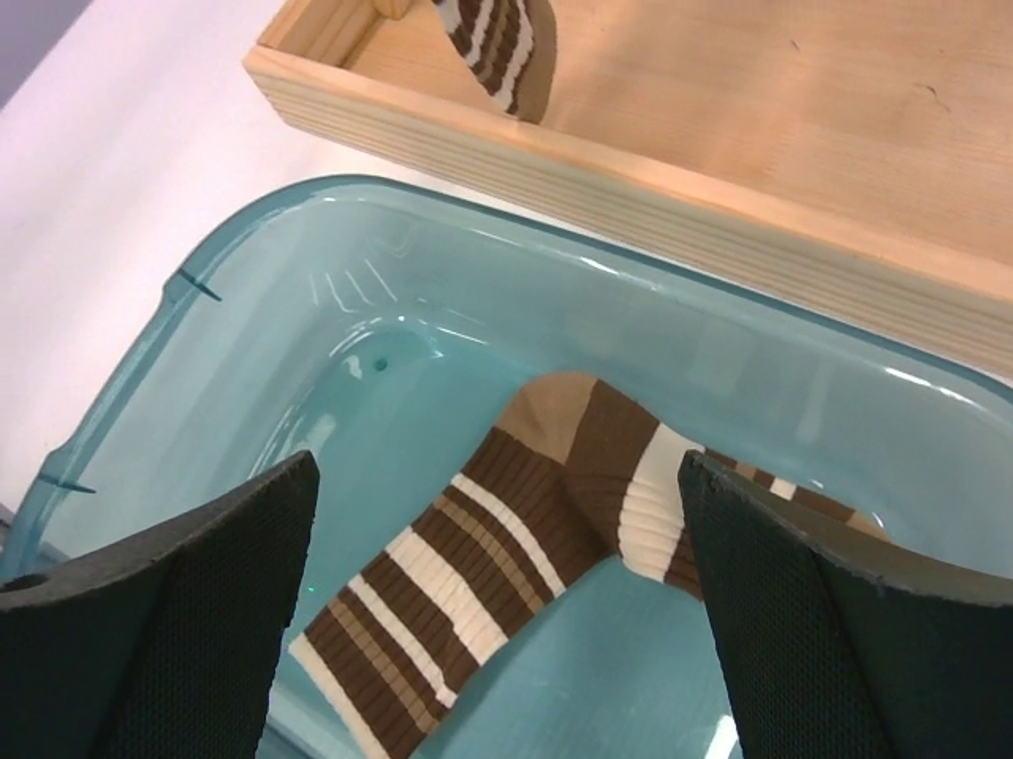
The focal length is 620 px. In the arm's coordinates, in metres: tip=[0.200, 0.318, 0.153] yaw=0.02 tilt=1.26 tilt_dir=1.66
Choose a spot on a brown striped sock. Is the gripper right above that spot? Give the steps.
Brown striped sock: pixel (567, 486)
Spot straight below the gripper: (566, 540)
Gap right in the picture ~ 0.001 m
Gap up in the picture ~ 0.023 m
Picture right, in the arm's axes = (cos(yaw), sin(yaw)) = (cos(0.02), sin(0.02)) = (1.000, 0.020)
Picture up, in the arm's axes = (-sin(yaw), cos(yaw)) = (-0.020, 1.000)
Move = gap right * picture right + gap up * picture up = 0.001 * (1.000, 0.020) + 0.023 * (-0.020, 1.000) = (0.001, 0.023) m
Target = tip + move = (0.200, 0.318) + (0.001, 0.023) = (0.201, 0.341) m
Length of the move = sqrt(0.001**2 + 0.023**2) = 0.023 m
Lined up (within 0.02 m)? 0.023 >= 0.02, so no
